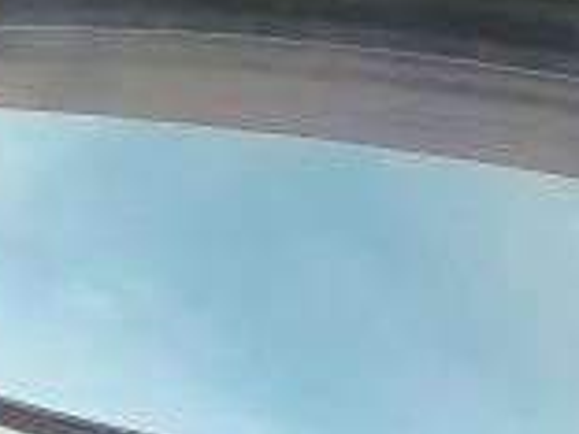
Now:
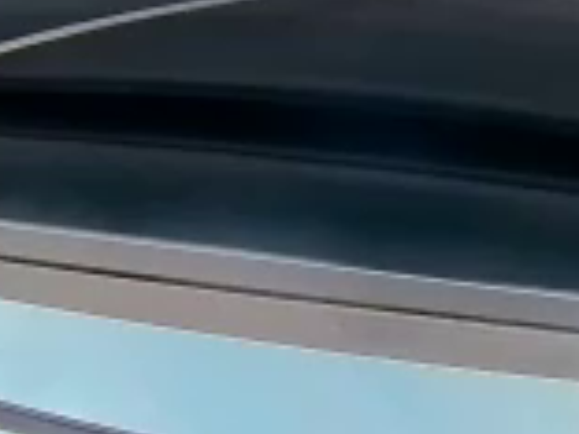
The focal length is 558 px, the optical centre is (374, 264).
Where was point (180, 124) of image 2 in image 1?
out of view
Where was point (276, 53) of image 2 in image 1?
out of view
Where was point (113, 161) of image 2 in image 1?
out of view
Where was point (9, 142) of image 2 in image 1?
out of view
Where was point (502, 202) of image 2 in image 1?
out of view
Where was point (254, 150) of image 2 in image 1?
out of view
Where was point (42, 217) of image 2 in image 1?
out of view
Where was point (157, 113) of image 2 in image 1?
out of view
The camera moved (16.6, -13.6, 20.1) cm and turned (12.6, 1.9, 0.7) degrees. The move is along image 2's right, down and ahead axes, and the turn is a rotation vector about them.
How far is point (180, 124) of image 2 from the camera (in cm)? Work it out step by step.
Same point in image 1: out of view, so can't triangulate
Depth by eye ~ 12.2 cm
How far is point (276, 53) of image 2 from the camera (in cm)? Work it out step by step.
Same point in image 1: out of view, so can't triangulate
Depth by eye ~ 12.4 cm
